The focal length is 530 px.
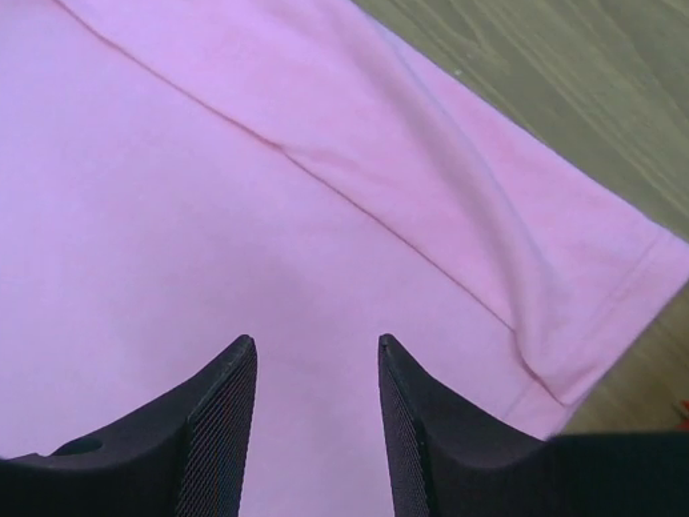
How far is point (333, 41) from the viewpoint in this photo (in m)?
0.28

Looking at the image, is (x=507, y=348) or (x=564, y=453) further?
(x=507, y=348)

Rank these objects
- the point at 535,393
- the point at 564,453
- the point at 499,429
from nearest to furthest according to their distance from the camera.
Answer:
the point at 564,453 < the point at 499,429 < the point at 535,393

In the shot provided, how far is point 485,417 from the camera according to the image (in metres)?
0.09

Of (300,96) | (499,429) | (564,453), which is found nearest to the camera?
(564,453)

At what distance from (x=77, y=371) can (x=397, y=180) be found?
0.19 meters

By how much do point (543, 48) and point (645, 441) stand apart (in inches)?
11.41

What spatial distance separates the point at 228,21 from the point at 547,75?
17.3cm

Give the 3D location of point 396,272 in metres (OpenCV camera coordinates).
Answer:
(0.026, 0.007, 0.268)

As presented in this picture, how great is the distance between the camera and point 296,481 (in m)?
0.26

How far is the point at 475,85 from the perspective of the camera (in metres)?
0.28

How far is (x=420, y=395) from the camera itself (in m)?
0.10

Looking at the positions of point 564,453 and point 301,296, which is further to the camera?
point 301,296

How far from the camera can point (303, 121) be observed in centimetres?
27.9

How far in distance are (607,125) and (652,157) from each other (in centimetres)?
2.8

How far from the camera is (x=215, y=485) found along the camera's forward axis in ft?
0.32

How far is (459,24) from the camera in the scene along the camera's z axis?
0.28 m

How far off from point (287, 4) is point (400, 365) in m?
0.24

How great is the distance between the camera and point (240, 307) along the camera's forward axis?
26.9cm

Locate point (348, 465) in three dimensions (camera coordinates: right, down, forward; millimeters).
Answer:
(2, 103, 257)

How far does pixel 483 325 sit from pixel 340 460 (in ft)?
0.32

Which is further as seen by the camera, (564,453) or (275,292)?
(275,292)

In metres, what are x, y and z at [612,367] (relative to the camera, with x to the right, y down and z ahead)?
(0.133, 0.054, 0.259)
